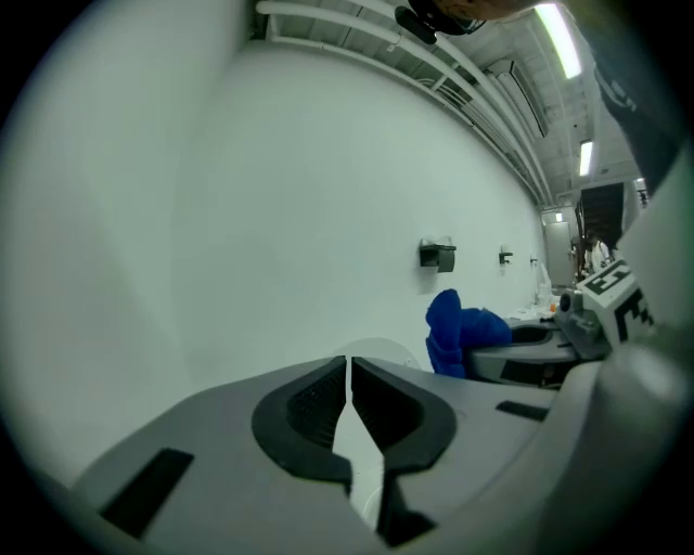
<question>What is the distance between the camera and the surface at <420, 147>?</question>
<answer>About 814 millimetres.</answer>
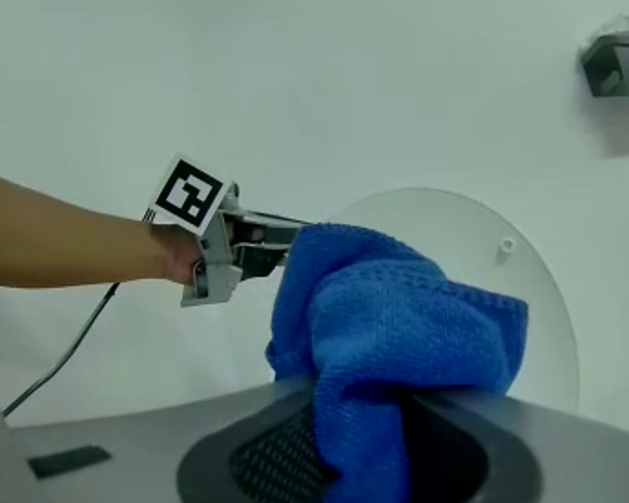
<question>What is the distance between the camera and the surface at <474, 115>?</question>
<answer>About 478 millimetres.</answer>
